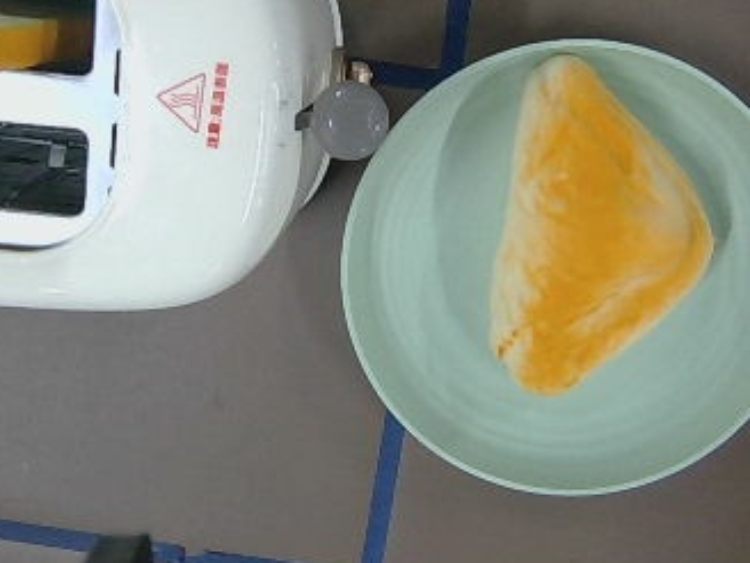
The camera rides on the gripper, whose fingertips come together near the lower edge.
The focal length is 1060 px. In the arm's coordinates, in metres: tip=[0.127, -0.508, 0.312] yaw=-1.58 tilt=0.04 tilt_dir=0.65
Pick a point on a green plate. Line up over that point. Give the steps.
Green plate: at (732, 387)
Where the gripper would land: (437, 241)
Error right in the picture ≈ 0.128 m
Error up in the picture ≈ -0.066 m
Picture right, in the arm's axes = (cos(yaw), sin(yaw)) = (cos(-1.58), sin(-1.58)) = (-0.009, -1.000)
Picture up, in the arm's axes = (-sin(yaw), cos(yaw)) = (1.000, -0.009)
Move = error right × picture right + error up × picture up = 0.128 × (-0.009, -1.000) + (-0.066) × (1.000, -0.009) = (-0.067, -0.127) m
Target = tip + move = (0.127, -0.508) + (-0.067, -0.127) = (0.060, -0.635) m
Length of the move = √((-0.067)² + (-0.127)²) = 0.144 m
Lined up before the move (within 0.02 m)? 0.144 ≥ 0.02, so no
